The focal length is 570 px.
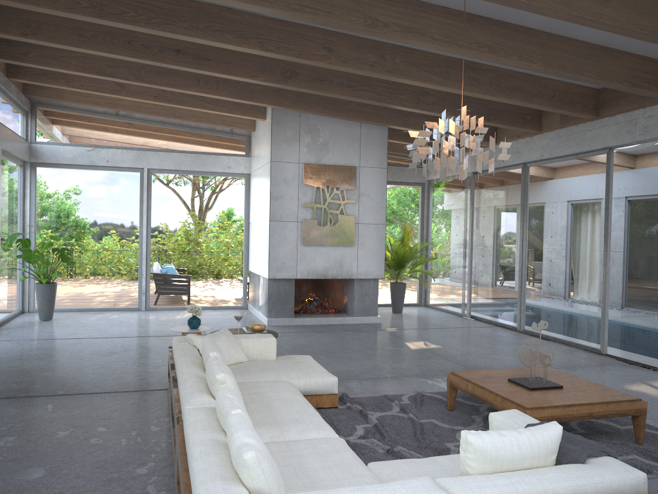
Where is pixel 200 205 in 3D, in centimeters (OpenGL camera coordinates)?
(-250, 80, -1106)

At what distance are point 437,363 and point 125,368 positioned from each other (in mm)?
3572

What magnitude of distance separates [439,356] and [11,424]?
4802mm

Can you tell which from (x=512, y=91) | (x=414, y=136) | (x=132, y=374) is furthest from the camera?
(x=512, y=91)

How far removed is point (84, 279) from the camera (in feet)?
34.4

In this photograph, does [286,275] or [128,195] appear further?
[128,195]

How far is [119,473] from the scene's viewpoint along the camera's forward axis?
3538mm

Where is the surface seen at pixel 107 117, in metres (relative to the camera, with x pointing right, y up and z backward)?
(-4.08, 2.38, -10.49)

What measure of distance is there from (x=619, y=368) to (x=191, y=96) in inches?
290

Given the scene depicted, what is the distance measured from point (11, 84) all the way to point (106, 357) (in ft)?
16.0

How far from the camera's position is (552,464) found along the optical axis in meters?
2.55

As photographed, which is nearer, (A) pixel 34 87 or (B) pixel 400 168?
(A) pixel 34 87

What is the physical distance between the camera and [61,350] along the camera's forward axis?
704cm

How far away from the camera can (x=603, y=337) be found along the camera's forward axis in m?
7.59

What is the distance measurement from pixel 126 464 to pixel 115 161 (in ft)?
26.0

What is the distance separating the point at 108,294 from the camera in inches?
418

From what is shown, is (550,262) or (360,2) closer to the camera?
(360,2)

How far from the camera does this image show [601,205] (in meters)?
7.67

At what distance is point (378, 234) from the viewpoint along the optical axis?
32.3 ft

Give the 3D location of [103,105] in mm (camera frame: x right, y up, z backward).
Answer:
(-3952, 2479, -9971)

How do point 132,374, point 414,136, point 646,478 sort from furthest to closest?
point 132,374
point 414,136
point 646,478

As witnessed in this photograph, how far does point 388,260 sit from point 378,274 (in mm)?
1720

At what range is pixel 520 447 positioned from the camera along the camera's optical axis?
248 centimetres
